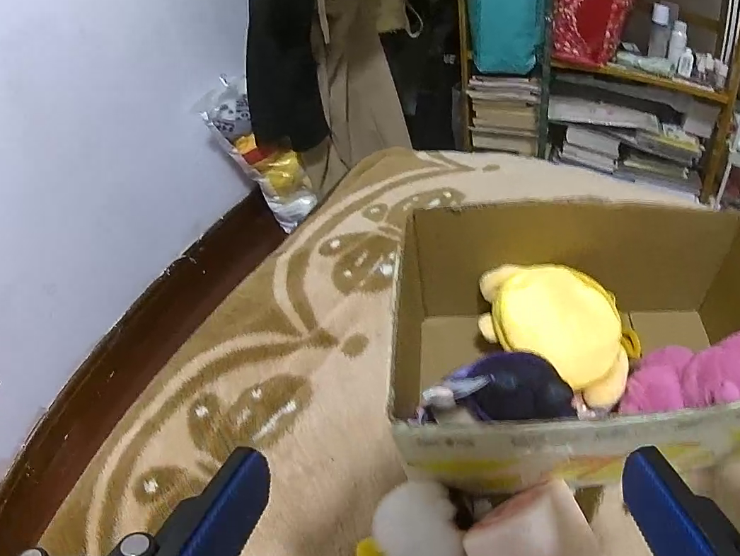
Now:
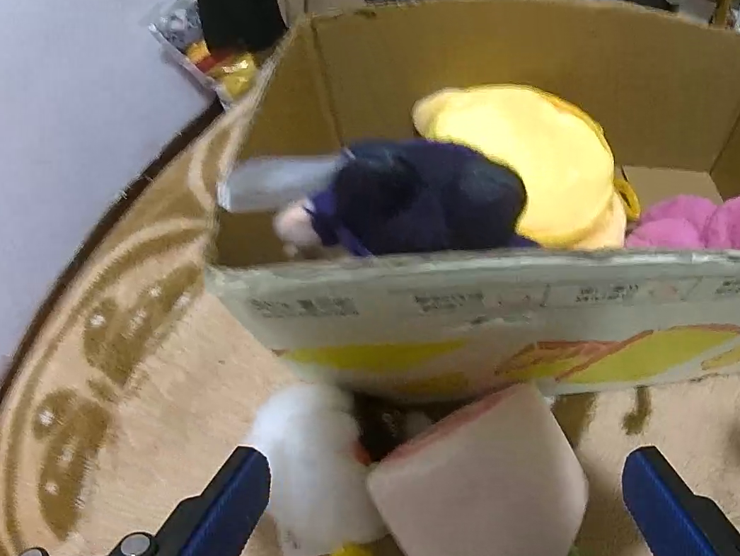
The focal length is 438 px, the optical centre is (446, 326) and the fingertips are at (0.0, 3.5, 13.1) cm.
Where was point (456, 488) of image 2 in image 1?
[519, 546]
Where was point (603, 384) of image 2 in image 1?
[610, 479]
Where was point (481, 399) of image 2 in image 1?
[527, 492]
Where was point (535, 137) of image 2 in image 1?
[568, 314]
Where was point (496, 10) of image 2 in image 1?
[545, 214]
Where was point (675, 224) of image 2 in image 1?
[663, 371]
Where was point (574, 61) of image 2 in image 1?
[597, 242]
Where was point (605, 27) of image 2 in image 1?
[621, 218]
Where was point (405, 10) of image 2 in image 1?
[480, 210]
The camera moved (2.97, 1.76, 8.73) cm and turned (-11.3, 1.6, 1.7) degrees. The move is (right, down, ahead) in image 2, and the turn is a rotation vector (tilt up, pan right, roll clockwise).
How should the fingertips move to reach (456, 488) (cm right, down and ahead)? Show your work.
In image 1: (519, 546)
Lens distortion: too large to triangulate
Depth by eye ≈ 10.7 cm
Right of the camera ≈ 0.3 cm
Down from the camera ≈ 4.1 cm
Offset = (right, down, depth) - fingertips = (0.3, 4.1, 10.7) - (0.0, 3.5, 13.1) = (0.3, 0.6, -2.4) cm
If I closed now, would that point be between the fingertips? yes
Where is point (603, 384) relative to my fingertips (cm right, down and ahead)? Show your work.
In image 1: (610, 479)
Lens distortion: too large to triangulate
Depth by eye ≈ 17.6 cm
Right of the camera ≈ 6.7 cm
Down from the camera ≈ 2.5 cm
Offset = (right, down, depth) - fingertips = (6.7, 2.5, 17.6) - (0.0, 3.5, 13.1) = (6.7, -1.0, 4.5) cm
If I closed now, would that point be between the fingertips? no
